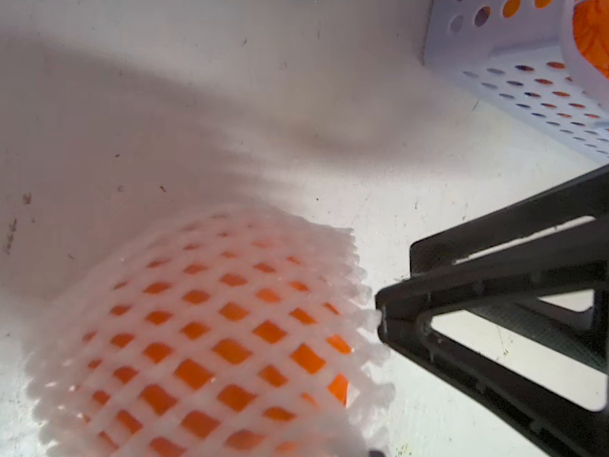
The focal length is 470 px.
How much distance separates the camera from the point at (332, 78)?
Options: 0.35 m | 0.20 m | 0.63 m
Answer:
0.20 m
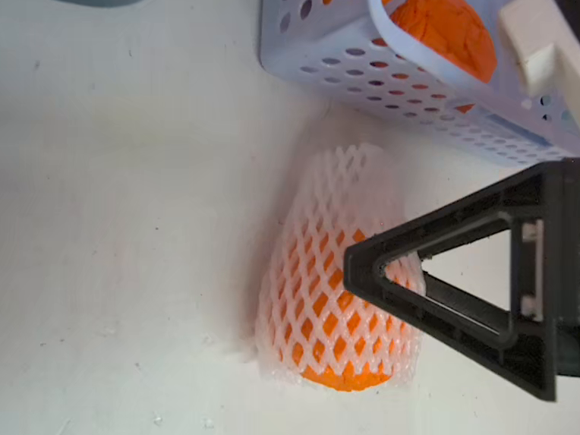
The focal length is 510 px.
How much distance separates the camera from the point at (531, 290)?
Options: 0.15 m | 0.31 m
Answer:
0.15 m
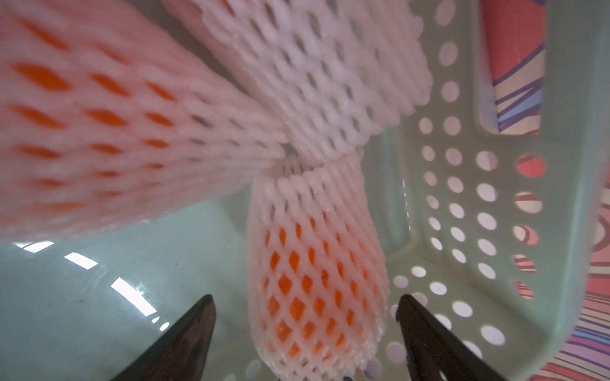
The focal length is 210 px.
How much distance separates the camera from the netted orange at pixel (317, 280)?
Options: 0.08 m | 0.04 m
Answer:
0.08 m
